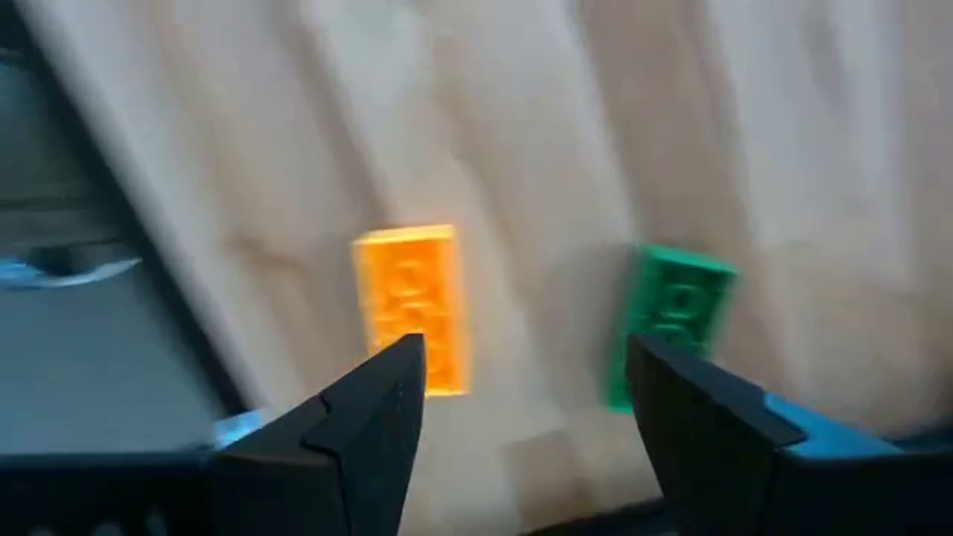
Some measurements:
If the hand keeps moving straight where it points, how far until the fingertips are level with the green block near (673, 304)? About 69 mm, forward only.
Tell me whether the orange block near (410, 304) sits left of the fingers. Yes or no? Yes.
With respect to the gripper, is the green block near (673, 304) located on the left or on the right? Confirmed: right.
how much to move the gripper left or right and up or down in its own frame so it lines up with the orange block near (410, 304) Move 39 mm left and 22 mm down.
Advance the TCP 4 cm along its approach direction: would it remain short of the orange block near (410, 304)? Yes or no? Yes.
